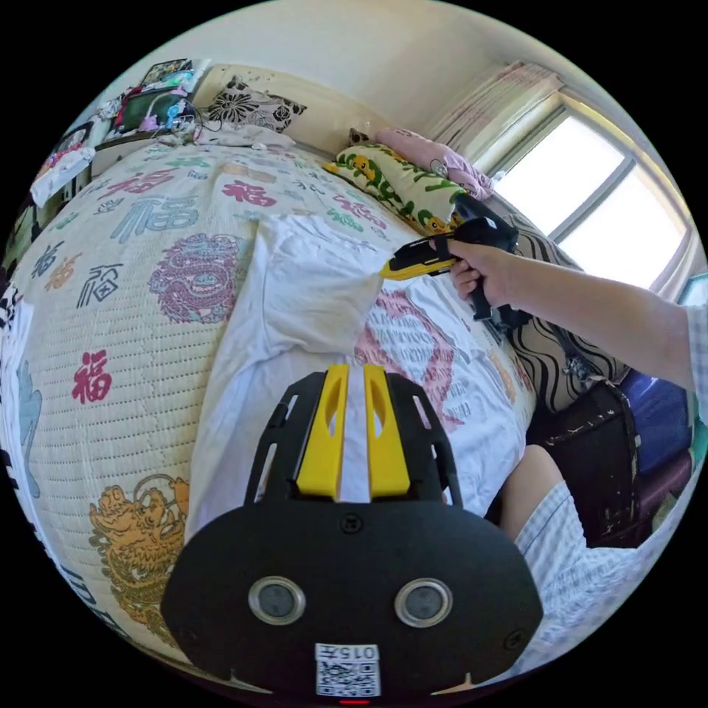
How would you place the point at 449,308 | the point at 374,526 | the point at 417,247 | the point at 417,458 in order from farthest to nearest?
the point at 449,308 > the point at 417,247 > the point at 417,458 > the point at 374,526

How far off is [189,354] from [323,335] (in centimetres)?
14.0

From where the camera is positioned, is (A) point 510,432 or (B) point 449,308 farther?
(B) point 449,308

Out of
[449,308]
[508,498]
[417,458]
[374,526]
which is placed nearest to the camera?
[374,526]

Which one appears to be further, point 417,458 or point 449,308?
point 449,308

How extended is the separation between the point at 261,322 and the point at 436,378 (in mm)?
261

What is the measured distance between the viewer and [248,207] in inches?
11.96

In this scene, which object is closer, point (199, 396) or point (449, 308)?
point (199, 396)

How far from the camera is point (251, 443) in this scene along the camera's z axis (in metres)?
0.143

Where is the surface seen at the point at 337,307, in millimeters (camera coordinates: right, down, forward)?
(-26, -69, 266)

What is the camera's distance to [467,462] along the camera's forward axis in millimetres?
259

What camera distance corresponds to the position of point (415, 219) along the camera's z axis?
0.950 meters

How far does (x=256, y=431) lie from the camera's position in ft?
0.493

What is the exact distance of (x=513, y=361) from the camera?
722 mm

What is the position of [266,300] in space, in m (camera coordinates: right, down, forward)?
(-0.105, -0.069, 0.221)

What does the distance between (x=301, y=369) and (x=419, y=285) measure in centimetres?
39.4

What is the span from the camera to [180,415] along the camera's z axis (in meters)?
0.123

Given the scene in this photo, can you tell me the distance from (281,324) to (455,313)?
476 mm

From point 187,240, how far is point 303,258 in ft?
0.587

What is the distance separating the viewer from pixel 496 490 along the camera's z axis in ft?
0.954

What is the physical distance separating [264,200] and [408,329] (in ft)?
1.380

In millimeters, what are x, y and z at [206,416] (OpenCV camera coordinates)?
(-116, 43, 131)

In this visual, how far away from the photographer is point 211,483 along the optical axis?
4.39 inches
